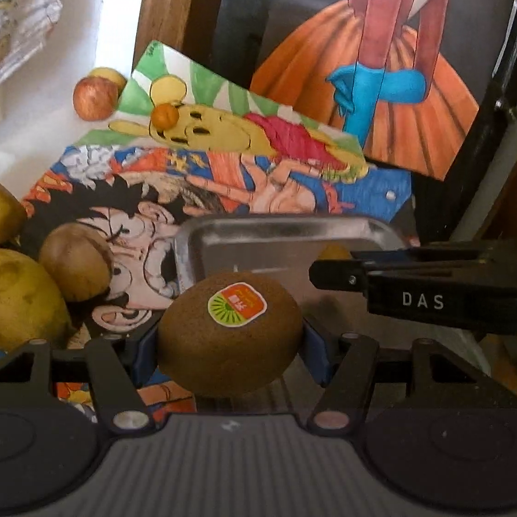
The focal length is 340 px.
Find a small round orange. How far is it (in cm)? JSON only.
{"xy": [165, 117], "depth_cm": 41.7}
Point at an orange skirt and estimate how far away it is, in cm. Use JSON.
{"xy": [421, 137], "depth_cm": 76.2}
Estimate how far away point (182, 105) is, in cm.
47.5
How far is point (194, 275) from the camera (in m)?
0.227
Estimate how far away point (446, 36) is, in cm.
58.6
